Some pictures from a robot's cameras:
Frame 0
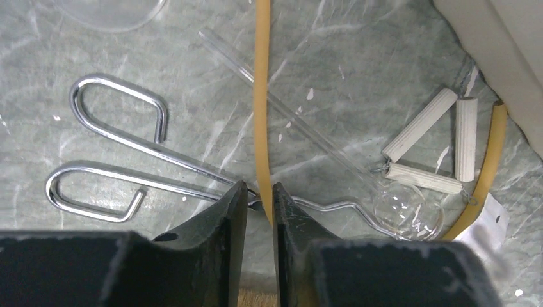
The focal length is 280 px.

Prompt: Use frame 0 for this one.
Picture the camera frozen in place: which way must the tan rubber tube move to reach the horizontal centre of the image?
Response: left

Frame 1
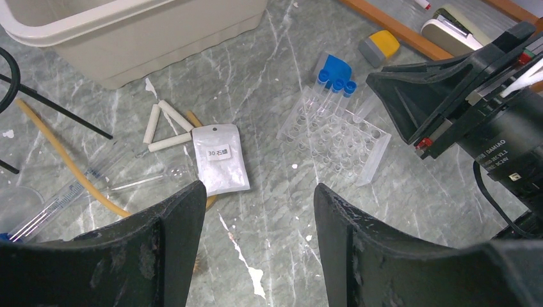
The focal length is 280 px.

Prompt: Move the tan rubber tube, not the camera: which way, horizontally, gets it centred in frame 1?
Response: right

